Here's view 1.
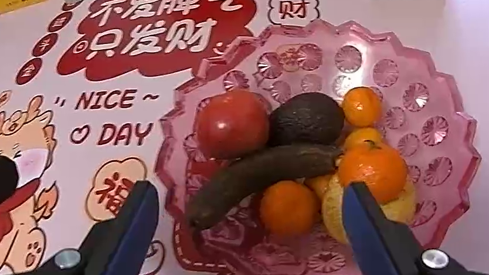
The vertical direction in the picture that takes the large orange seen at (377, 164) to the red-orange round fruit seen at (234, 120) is up.
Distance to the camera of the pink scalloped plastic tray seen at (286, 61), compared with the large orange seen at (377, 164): farther.
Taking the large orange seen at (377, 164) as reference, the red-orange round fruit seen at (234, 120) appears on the left side in the photo.
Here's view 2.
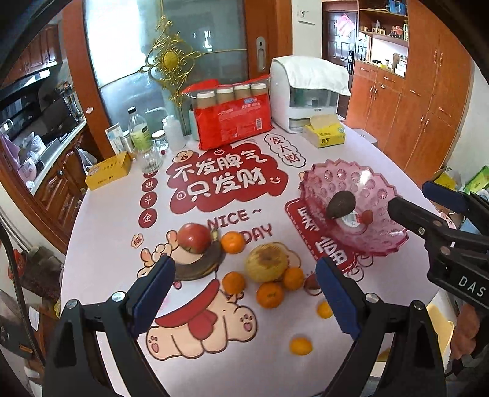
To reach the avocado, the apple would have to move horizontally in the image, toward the right.
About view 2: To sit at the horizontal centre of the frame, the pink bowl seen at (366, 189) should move left.
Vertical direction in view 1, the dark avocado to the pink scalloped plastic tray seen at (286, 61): up.
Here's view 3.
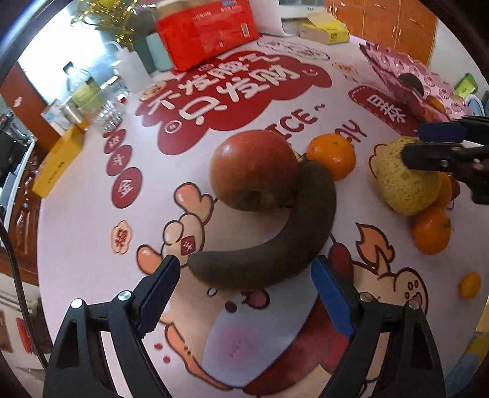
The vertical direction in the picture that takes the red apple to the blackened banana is down.
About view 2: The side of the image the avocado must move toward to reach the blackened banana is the left.
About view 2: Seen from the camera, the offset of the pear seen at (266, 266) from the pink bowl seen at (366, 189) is 11.1 in to the left, 5.4 in down and 5.2 in back.
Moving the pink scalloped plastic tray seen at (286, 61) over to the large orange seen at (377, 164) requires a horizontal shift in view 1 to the right.
